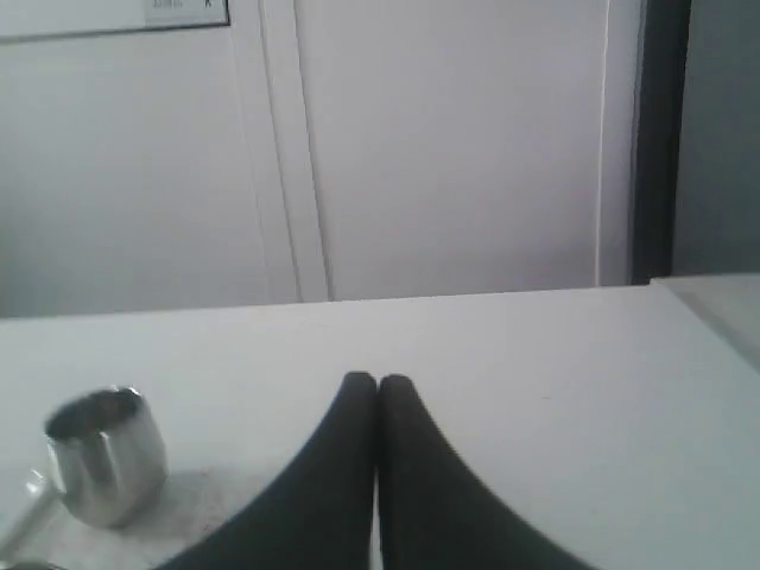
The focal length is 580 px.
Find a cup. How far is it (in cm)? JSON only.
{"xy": [106, 470], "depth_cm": 40.1}
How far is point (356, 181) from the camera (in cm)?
115.0
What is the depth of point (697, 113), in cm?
99.7
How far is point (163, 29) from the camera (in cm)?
109.7
